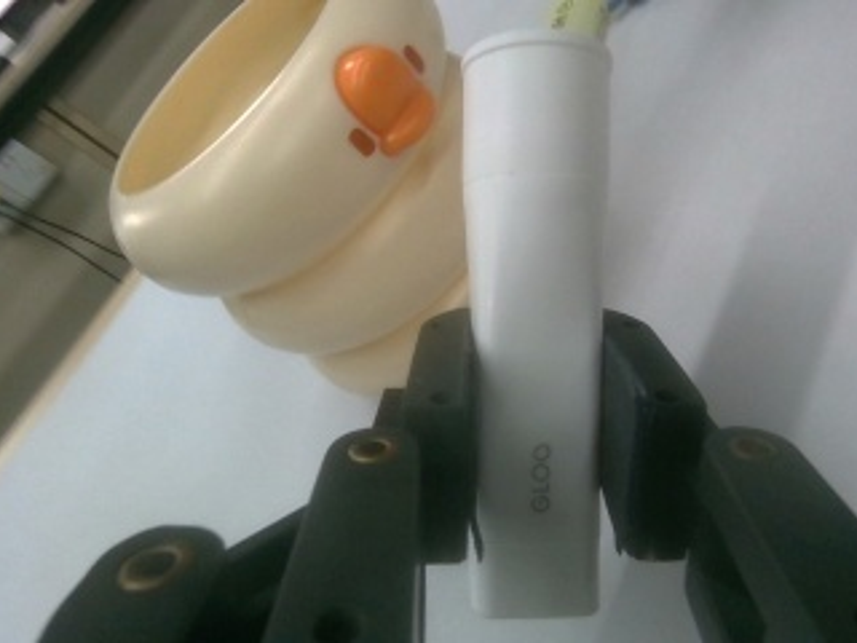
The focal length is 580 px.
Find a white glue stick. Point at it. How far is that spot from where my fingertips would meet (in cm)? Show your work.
Where the fingertips would meet: at (524, 360), depth ≈ 11.4 cm
White glue stick: at (536, 309), depth ≈ 9.0 cm
Ahead = object depth - fingertip depth = 9.0 - 11.4 = -2.4 cm
Right of the fingertips ≈ 0.0 cm
Down from the fingertips ≈ -0.9 cm
Straight-line distance = √(ahead² + right² + down²) = √((-2.4)² + 0.0² + (-0.9)²) = 2.6 cm
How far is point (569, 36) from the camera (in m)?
0.086
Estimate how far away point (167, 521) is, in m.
0.237
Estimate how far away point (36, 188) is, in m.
1.152
